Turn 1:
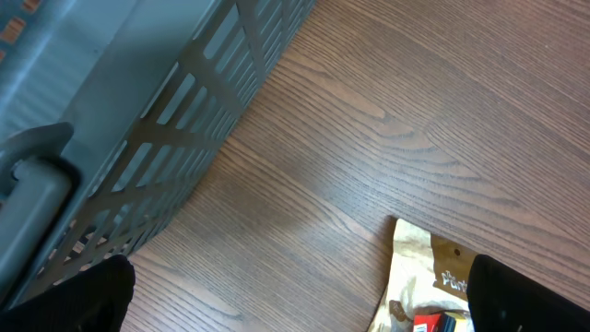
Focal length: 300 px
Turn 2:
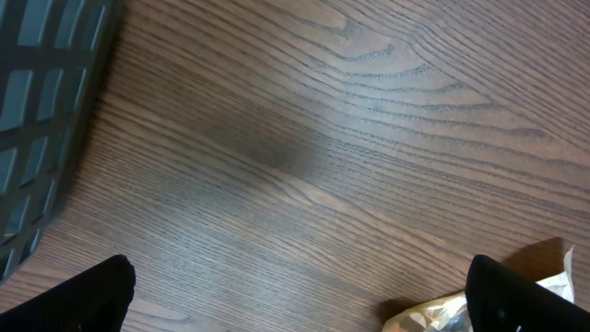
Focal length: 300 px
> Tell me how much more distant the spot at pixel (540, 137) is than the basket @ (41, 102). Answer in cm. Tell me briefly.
10.7 cm behind.
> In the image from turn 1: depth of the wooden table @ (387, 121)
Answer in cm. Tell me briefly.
34.5 cm or so.
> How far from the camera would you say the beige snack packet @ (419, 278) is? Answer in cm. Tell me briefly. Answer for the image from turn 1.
Its depth is about 29.7 cm.
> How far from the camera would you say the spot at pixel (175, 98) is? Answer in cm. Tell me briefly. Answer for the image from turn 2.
The depth is 22.1 cm.
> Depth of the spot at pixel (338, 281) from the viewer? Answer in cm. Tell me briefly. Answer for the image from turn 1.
34.4 cm or so.
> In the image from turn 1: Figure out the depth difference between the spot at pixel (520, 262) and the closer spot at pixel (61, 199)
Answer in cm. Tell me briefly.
Estimated 25.1 cm.
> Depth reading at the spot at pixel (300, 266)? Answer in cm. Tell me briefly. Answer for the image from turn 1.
Its depth is about 34.4 cm.
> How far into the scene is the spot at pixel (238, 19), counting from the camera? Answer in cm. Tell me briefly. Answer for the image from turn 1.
14.1 cm, roughly.
